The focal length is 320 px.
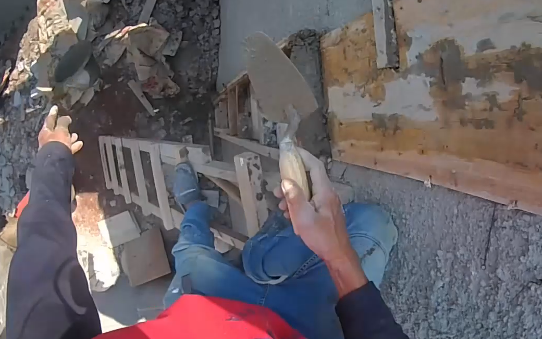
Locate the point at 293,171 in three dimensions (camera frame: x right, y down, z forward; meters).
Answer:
(0.029, 0.003, 0.418)

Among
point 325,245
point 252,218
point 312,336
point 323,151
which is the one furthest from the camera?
point 252,218

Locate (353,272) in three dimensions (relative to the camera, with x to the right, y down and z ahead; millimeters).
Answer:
(100, 126, 370)

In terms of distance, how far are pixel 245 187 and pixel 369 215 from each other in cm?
41.4

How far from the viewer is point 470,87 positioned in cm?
34.6

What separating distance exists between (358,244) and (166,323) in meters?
0.34

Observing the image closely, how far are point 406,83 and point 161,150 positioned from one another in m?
1.24

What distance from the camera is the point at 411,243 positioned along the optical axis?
522 millimetres

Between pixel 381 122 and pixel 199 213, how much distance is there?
29.61 inches

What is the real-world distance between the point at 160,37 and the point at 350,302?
2.60 meters

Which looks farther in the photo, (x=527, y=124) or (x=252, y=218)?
(x=252, y=218)

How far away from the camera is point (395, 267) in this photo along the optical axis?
57.5cm

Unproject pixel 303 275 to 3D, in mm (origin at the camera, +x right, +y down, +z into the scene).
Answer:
(58, 196, 569)

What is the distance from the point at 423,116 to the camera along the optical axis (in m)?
0.45

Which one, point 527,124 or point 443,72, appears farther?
point 443,72

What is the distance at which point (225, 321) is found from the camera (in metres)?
0.38

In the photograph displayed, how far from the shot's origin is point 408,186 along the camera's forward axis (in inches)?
20.27

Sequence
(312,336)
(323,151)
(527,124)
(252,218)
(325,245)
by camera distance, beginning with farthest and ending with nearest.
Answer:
(252,218) → (323,151) → (312,336) → (325,245) → (527,124)

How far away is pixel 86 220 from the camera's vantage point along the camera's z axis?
301.3 centimetres

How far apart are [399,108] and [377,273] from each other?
291 mm

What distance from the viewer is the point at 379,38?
1.684ft

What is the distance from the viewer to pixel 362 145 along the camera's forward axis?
0.64m

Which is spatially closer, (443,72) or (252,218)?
(443,72)
